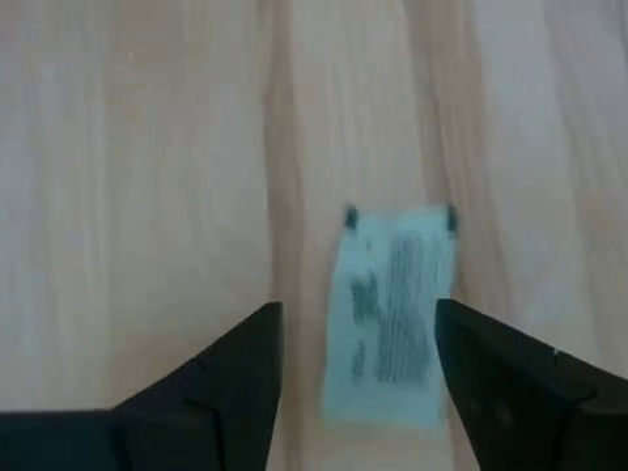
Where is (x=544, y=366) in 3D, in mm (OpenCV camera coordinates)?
(38, 21, 68)

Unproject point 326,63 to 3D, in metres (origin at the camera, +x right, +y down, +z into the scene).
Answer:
(0.004, -0.053, 0.131)

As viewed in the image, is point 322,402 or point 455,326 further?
point 322,402

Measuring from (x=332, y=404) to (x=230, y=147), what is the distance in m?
0.079

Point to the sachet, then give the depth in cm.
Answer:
[390, 312], 11.7 cm

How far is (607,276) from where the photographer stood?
12.5 cm

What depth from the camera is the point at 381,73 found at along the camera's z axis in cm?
13.1

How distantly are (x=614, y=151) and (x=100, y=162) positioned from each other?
15.7 centimetres

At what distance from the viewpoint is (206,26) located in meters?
0.131

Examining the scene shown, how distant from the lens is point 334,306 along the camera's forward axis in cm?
11.8

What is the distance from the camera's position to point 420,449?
0.115 m

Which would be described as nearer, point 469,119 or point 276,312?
point 276,312

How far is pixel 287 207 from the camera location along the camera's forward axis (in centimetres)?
12.4

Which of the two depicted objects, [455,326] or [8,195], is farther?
[8,195]

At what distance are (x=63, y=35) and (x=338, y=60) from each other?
8.4 centimetres

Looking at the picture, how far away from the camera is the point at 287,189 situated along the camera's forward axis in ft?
0.408

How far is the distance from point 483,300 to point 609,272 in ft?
0.133

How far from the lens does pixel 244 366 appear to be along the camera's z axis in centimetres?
7.1
